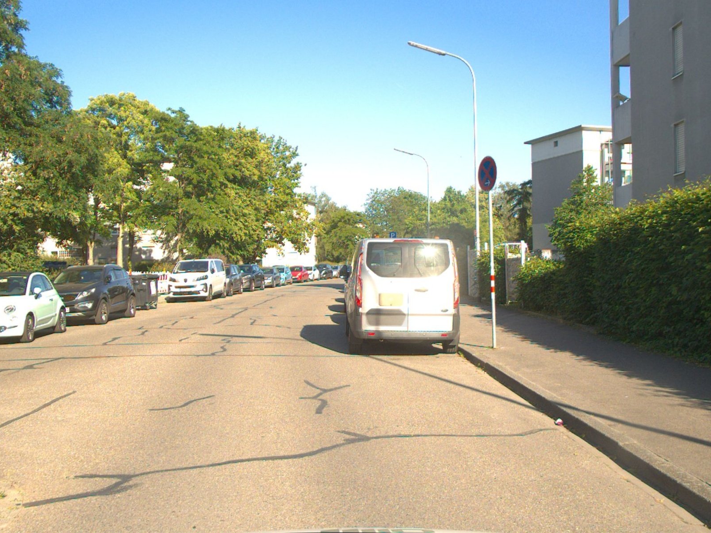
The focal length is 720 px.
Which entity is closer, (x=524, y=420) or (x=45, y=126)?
(x=524, y=420)

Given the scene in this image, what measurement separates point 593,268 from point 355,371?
693 centimetres

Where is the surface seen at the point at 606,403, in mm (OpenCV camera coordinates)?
(2600, 1355, 7511)

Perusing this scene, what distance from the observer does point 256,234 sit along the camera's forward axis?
75.8 meters

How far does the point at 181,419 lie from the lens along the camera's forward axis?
7.21 metres

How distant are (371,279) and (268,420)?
5177mm

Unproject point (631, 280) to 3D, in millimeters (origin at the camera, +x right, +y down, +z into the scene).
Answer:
(4844, 233, 12700)

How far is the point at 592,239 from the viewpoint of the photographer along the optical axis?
15.3 metres

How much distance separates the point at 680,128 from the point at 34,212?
2129cm

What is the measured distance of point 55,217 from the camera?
26933 mm

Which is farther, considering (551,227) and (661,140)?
(551,227)

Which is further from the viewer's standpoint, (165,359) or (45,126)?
(45,126)

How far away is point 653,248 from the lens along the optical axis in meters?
11.6

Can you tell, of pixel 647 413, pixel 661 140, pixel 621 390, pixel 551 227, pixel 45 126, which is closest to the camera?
pixel 647 413

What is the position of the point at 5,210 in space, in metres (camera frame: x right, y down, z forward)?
(-11.20, -1.72, 22.67)

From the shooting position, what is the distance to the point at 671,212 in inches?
443

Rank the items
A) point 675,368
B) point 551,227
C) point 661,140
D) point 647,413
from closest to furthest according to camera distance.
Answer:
point 647,413 < point 675,368 < point 661,140 < point 551,227

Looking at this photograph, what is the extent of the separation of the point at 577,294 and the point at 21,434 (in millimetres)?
11925

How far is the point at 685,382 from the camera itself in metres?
8.42

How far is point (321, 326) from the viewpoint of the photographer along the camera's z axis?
58.7ft

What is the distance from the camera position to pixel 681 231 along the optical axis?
10.6 meters

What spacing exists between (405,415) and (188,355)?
19.7 ft

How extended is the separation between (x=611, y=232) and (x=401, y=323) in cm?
436
